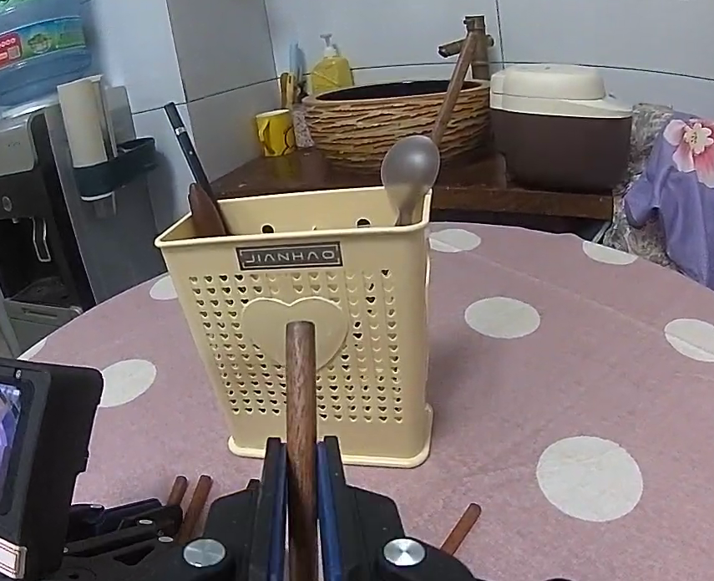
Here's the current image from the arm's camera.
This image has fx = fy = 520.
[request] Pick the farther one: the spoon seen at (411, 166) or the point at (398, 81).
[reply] point at (398, 81)
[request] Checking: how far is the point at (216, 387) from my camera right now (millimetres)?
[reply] 304
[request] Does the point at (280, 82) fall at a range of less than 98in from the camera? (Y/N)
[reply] Y
